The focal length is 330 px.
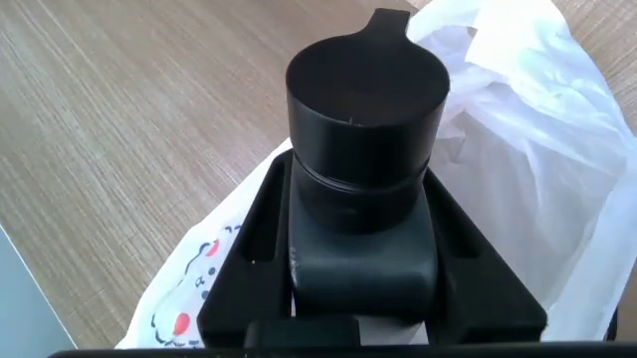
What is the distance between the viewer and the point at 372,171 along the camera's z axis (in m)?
0.064

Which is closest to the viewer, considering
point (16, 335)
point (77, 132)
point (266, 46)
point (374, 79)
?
point (374, 79)

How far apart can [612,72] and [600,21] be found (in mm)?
40

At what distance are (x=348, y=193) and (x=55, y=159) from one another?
299 mm

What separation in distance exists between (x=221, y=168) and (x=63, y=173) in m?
0.126

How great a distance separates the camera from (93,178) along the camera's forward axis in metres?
0.263

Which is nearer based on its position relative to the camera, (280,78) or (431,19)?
(431,19)

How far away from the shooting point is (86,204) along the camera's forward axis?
0.831 feet

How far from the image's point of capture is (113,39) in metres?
0.325

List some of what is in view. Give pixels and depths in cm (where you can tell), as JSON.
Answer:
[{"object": "bag", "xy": [527, 129]}, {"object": "black bottle", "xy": [363, 170], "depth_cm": 6.4}]

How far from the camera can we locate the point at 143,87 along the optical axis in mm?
306

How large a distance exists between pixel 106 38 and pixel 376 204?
370mm

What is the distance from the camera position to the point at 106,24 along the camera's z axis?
1.087ft

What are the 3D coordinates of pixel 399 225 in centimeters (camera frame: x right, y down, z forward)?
(2.0, 1.2, 8.0)

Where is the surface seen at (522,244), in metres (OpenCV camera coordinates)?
(0.176, 0.058, 0.277)

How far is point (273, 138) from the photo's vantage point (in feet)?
0.984

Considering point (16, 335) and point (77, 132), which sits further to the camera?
point (77, 132)

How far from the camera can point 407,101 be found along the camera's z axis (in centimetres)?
6.1
